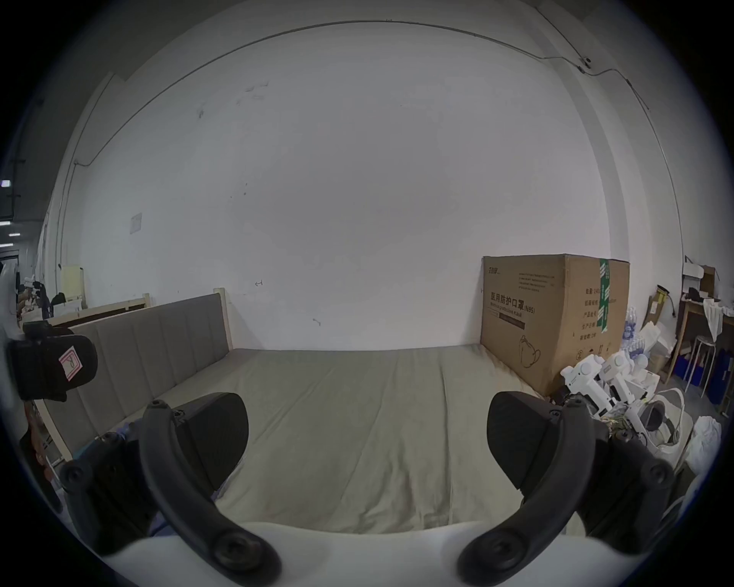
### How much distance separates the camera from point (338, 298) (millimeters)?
1140

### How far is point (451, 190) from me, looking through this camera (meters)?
1.034

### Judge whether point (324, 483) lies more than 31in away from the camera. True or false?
False

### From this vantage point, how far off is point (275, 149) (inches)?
40.9

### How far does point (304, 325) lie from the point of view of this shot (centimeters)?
116.3

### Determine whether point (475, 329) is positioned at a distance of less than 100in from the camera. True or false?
True

